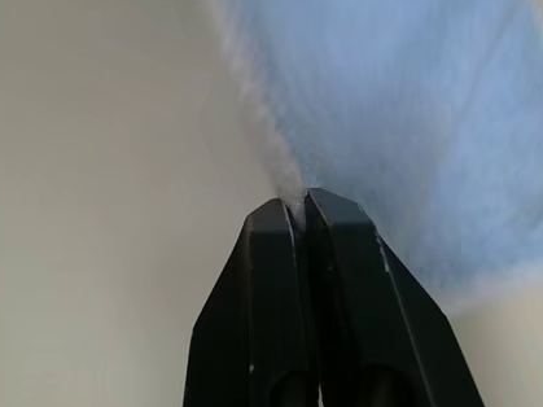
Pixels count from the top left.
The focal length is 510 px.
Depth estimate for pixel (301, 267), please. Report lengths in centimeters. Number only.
7.3

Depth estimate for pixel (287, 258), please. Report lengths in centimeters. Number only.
7.2

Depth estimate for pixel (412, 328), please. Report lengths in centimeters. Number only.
6.4

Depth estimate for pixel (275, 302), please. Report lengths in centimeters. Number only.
6.5

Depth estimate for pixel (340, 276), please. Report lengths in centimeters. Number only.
6.7

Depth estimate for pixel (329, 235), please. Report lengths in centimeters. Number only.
7.3

